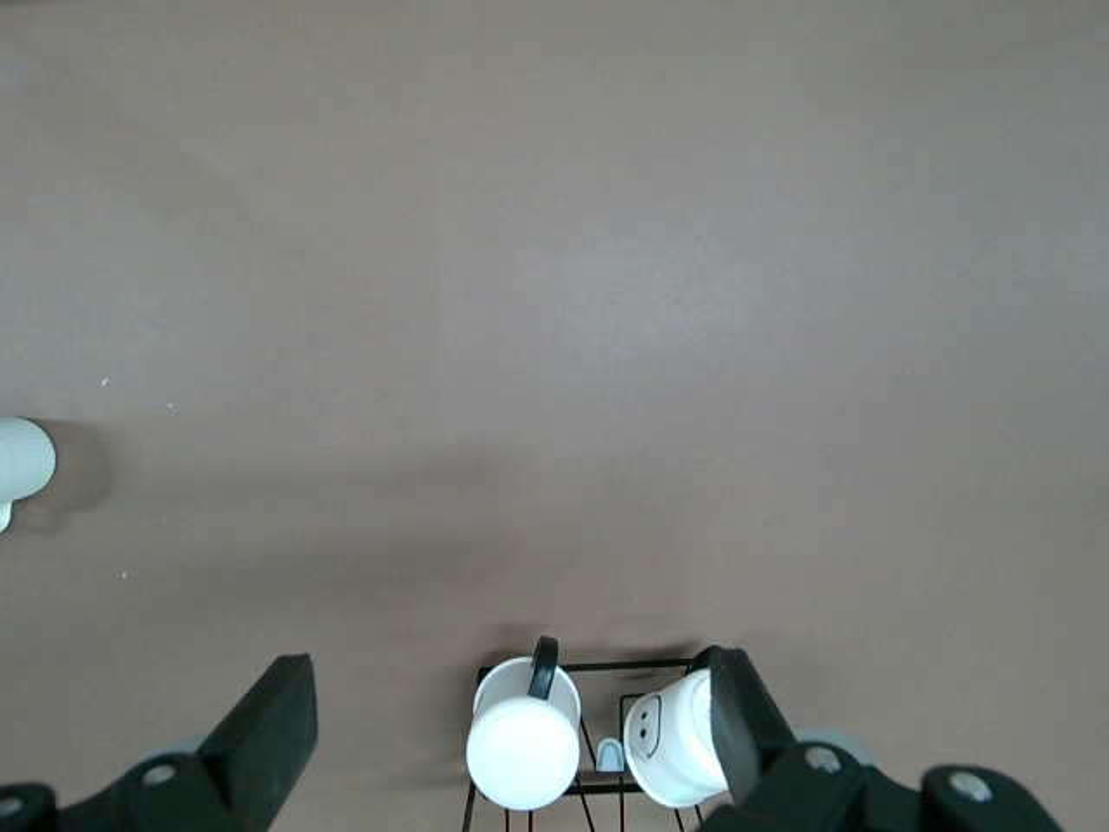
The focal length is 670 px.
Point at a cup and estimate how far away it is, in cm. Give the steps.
Pixel: (522, 746)
Edge pixels: (472, 723), (577, 723)
Span in the image = 577 − 472 = 105 px
True span ≈ 8.1 cm
Distance = focal length × true span / span in the image = 670 × 8.1 / 105 = 51.7 cm
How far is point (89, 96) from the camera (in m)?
0.604
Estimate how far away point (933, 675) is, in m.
0.670
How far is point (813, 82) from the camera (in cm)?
61.8
